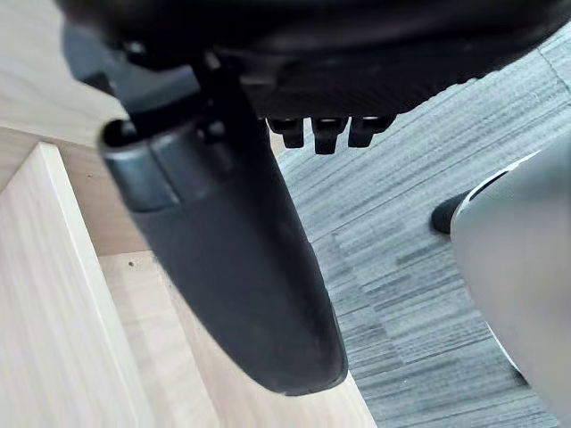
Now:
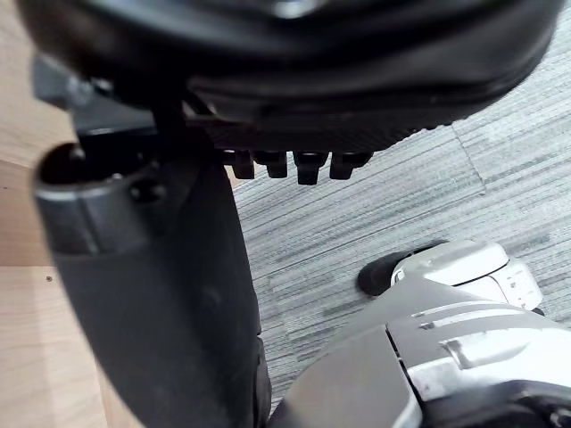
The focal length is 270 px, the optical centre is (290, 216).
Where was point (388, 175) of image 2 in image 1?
[454, 102]
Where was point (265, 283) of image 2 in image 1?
[330, 241]
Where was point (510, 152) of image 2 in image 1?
out of view
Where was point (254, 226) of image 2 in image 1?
[310, 187]
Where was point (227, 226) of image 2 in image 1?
on the gripper
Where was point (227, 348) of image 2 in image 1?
on the gripper
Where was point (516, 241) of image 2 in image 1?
out of view
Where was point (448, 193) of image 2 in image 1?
[529, 111]
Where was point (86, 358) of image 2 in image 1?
[176, 330]
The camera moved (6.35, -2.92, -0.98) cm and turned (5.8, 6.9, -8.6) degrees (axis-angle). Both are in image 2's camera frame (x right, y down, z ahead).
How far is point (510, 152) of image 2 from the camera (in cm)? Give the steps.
Match in image 1: out of view, so can't triangulate
Depth ≈ 52.2 cm
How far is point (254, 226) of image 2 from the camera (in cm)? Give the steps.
Match in image 1: (310, 187)
Lens distortion: small
Without the rotation = (310, 187) rotated by (-5.8, -6.9, 8.6) degrees = (280, 215)
Shift in x = 280 - 254 = 26 px
Pixels from centre = 280 - 290 = -10 px
Depth = (focal length * move right - pixels from centre * move ahead) / shift = (270 * 6.35 - (-10) * (-0.98)) / 26 = (1714.5 - 9.8) / 26 = 1704.7 / 26 = 65.6 cm
